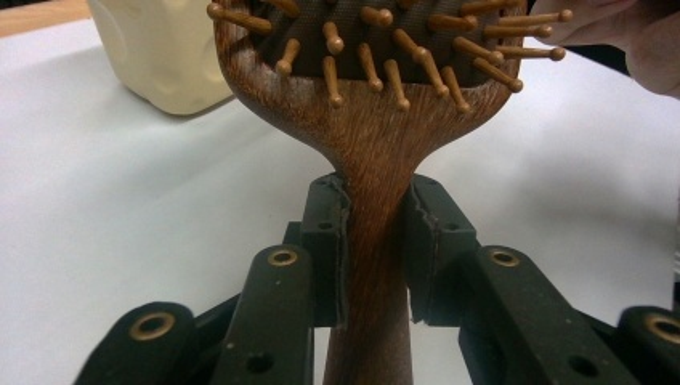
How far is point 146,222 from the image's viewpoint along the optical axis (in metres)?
0.194

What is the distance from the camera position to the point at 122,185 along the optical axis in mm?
208

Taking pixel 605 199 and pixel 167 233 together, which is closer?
pixel 167 233

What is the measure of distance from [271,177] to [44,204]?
0.126 meters

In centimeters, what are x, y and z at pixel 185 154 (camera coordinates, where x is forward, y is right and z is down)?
(23.1, -10.3, -2.5)

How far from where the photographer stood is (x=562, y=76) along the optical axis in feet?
1.294

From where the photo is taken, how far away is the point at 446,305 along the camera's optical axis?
76 millimetres

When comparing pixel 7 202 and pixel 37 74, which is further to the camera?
pixel 37 74

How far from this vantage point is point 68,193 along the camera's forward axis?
0.651 ft

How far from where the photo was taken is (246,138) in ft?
0.821

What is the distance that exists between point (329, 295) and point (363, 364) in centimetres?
2.5

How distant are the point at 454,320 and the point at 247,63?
0.075 metres

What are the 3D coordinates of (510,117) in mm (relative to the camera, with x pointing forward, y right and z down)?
(321, 158, -70)

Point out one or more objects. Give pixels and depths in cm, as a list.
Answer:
- hairbrush (377, 161): 8.6 cm
- cream container (161, 55): 21.0 cm

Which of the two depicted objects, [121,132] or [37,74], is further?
[37,74]

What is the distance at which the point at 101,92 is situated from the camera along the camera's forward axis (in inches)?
10.22

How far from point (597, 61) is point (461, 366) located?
46.0cm

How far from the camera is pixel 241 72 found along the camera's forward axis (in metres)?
0.081
